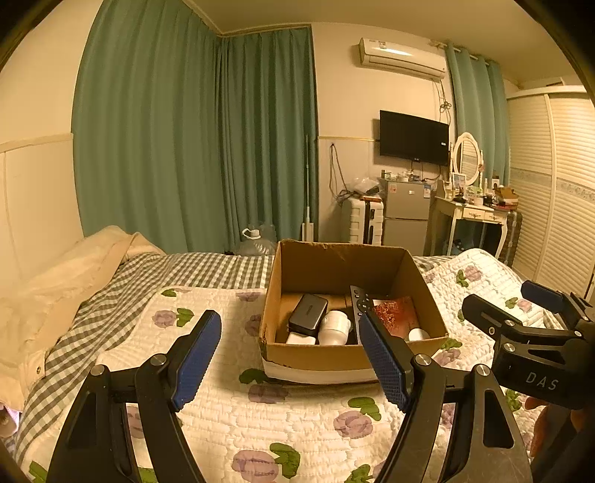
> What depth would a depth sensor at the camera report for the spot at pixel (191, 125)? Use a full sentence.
Seen from the camera, the spot at pixel (191, 125) lies at a depth of 141.6cm.
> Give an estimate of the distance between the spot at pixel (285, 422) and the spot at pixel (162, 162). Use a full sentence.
Going straight from the spot at pixel (285, 422) to the spot at pixel (162, 162) covers 142.7cm.
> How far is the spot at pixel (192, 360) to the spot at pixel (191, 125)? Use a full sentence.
The distance separating the spot at pixel (192, 360) and the spot at pixel (191, 125) is roughly 181.1cm.
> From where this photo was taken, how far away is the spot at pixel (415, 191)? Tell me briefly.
The spot at pixel (415, 191) is at a depth of 155.6cm.
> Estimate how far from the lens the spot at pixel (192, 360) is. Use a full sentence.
From the lens, the spot at pixel (192, 360) is about 7.9cm away.
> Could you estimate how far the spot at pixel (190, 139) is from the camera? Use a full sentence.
Looking through the camera, the spot at pixel (190, 139) is about 143.5cm away.
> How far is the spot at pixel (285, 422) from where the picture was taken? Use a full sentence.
The photo places the spot at pixel (285, 422) at a depth of 21.5cm.
